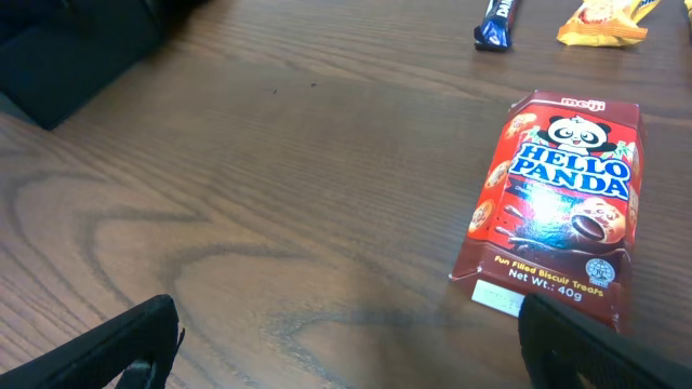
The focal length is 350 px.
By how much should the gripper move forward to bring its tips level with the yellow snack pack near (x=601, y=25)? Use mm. 253
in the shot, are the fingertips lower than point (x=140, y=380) no
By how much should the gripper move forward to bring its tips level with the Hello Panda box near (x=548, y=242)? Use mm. 71
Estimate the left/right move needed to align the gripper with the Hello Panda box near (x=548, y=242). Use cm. right: 9.8
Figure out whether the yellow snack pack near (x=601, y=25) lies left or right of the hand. right
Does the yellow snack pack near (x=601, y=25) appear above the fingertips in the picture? yes
